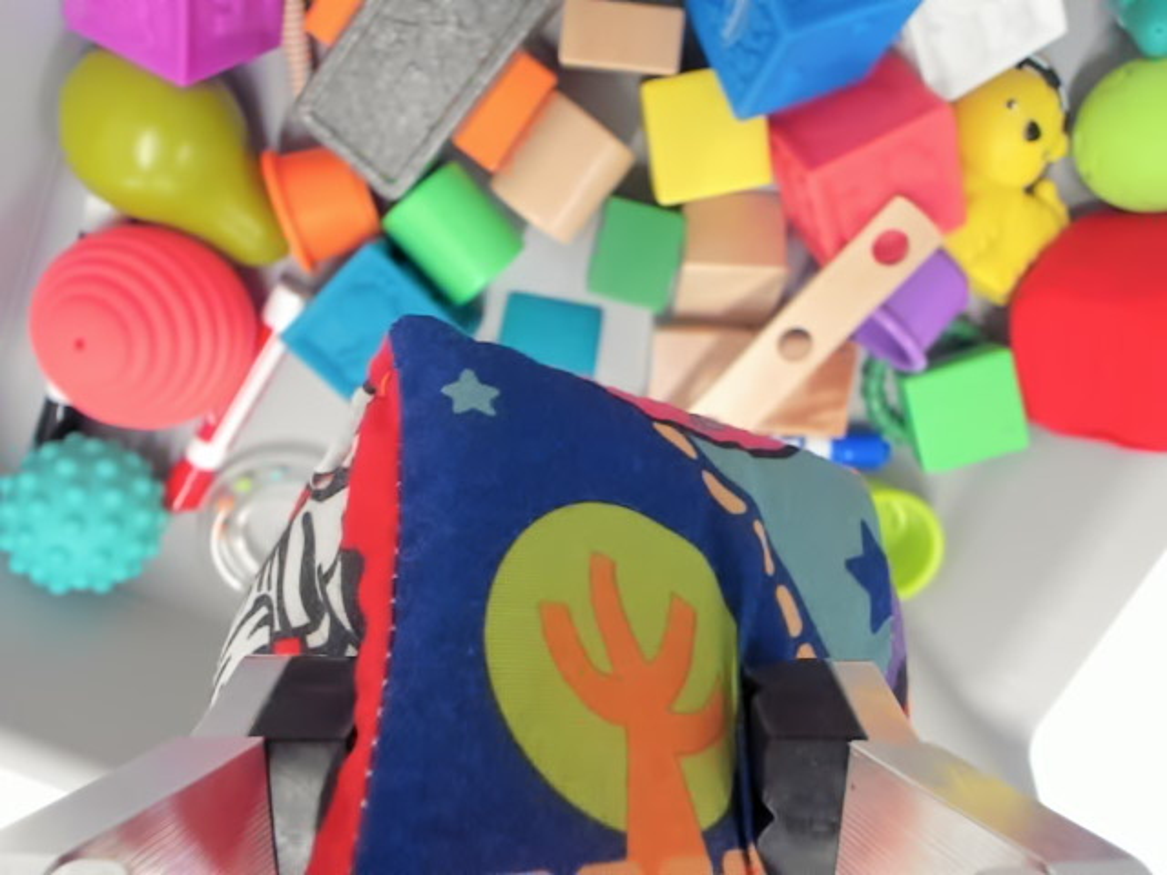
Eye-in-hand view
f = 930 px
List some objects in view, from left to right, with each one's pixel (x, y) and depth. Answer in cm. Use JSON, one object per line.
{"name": "teal spiky ball", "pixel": [79, 513], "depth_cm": 38.3}
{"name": "red ribbed ball", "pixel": [137, 325], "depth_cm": 33.7}
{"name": "yellow-green pear toy", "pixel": [157, 150], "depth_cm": 34.3}
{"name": "red and white marker", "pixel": [188, 483], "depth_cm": 41.7}
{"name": "orange toy cup", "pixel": [325, 210], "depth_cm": 36.0}
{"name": "blue block", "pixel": [349, 319], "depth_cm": 36.3}
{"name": "green block", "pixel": [447, 225], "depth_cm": 36.6}
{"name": "blue block", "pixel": [553, 332], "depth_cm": 40.6}
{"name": "green block", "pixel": [637, 254], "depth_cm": 38.0}
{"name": "blue block", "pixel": [768, 57], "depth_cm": 31.4}
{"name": "wooden plank with holes", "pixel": [830, 308], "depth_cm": 36.0}
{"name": "pink block", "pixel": [841, 157], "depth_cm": 33.6}
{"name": "purple toy cup", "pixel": [901, 330], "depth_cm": 36.7}
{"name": "green block", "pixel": [969, 407], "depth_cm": 39.2}
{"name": "yellow bear figurine", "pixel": [1012, 126], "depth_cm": 35.5}

